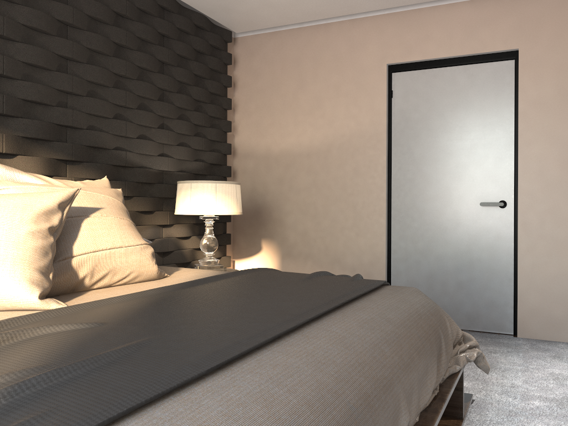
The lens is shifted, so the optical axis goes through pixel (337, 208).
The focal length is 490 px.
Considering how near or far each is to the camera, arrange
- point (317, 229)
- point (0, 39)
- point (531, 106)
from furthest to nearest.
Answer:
point (317, 229) → point (531, 106) → point (0, 39)

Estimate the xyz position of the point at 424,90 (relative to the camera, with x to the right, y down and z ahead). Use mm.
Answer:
(690, -935, 3864)

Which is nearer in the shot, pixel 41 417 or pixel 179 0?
pixel 41 417

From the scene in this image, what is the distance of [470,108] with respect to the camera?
147 inches

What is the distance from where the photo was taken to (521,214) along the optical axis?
353 centimetres

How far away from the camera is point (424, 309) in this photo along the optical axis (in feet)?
6.39

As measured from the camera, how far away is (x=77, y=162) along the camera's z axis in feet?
9.58

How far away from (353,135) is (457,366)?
244cm

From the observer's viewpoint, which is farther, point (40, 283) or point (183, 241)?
point (183, 241)

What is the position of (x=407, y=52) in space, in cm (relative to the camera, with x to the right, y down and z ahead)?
(56, -123, 386)

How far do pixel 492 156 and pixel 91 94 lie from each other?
2774 mm

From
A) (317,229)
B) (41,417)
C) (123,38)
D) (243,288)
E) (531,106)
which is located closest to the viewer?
(41,417)

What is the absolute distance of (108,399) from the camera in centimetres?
82

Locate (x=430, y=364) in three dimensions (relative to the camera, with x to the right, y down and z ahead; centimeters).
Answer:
(31, 53, 166)

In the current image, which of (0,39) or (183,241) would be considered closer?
(0,39)

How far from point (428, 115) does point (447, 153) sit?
1.13 feet

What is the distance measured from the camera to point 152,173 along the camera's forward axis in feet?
11.3

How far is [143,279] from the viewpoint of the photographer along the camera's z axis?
197cm

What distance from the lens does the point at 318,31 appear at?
4.17m

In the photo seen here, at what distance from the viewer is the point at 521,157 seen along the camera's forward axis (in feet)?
11.6

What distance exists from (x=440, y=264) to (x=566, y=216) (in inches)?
38.3

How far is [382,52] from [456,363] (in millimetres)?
2704

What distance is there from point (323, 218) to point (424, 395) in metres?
2.68
